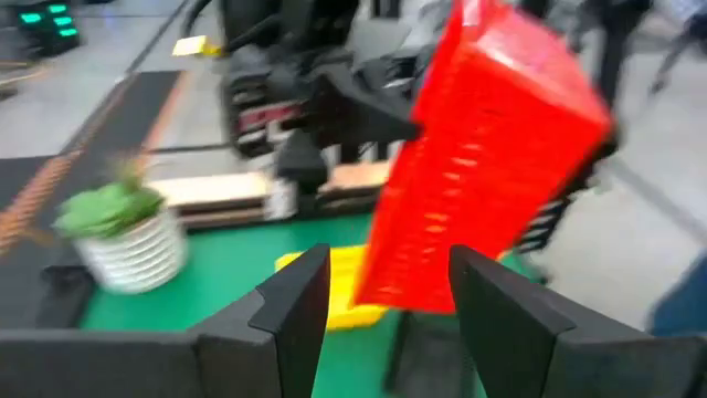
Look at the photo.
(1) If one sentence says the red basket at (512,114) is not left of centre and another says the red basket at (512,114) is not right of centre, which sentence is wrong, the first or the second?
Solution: The second
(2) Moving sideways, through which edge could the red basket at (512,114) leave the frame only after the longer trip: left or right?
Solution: Left
